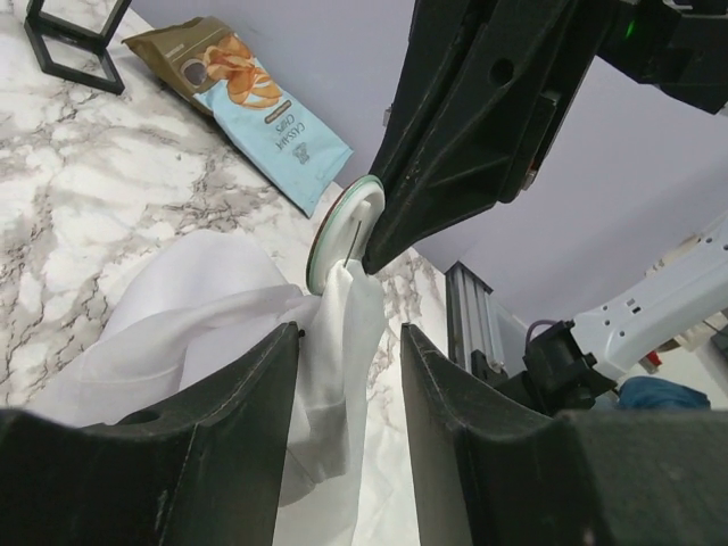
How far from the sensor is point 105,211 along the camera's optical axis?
34.5cm

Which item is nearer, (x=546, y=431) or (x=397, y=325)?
(x=546, y=431)

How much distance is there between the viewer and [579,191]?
2.321ft

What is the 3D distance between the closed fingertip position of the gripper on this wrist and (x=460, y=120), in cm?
8.3

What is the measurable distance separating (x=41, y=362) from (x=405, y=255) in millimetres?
501

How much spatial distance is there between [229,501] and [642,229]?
0.820 metres

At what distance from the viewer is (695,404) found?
2.665ft

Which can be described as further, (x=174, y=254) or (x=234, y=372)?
(x=174, y=254)

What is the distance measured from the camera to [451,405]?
8.0cm

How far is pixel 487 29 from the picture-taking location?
14.8 cm

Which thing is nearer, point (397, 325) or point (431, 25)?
point (431, 25)

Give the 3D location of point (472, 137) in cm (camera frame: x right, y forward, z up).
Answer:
(4.2, 17.8, 5.7)

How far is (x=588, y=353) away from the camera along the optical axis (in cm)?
45.5

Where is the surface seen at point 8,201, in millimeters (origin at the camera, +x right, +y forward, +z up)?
(-240, 295, 51)

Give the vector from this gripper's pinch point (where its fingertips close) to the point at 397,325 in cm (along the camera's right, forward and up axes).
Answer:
(4.3, 38.6, -3.8)

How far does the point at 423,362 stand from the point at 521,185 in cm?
12.7

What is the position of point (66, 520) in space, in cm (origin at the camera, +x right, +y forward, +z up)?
(-2.7, 4.0, -2.2)

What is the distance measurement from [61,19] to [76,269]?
0.982ft

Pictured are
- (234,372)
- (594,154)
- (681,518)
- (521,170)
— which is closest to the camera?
(681,518)

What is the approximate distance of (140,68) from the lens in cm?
50.5

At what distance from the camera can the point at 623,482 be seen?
0.099ft

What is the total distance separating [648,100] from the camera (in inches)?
24.67

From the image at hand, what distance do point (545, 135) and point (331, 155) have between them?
49.1cm

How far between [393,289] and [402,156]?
1.408ft

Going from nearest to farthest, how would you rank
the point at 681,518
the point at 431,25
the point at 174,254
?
the point at 681,518, the point at 431,25, the point at 174,254

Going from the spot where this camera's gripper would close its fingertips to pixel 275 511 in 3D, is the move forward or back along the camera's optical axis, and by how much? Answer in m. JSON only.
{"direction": "back", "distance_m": 0.040}

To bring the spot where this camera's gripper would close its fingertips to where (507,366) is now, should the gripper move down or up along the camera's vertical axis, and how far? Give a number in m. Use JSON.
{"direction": "down", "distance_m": 0.116}
